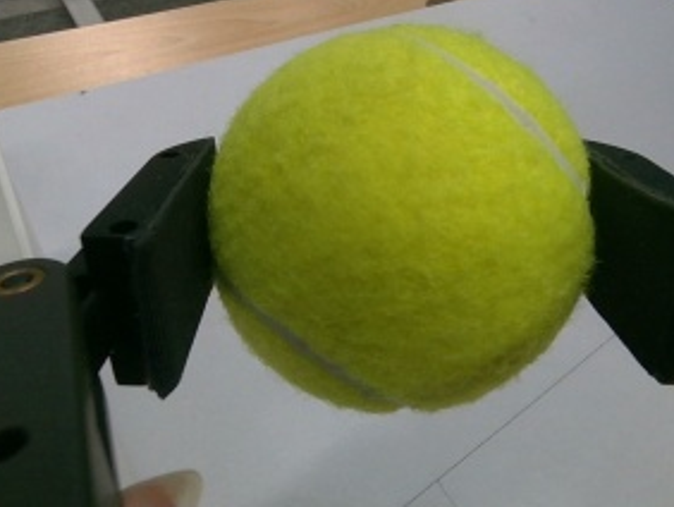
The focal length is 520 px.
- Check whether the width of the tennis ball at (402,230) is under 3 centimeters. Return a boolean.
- False
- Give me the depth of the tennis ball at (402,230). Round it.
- 8 centimeters.
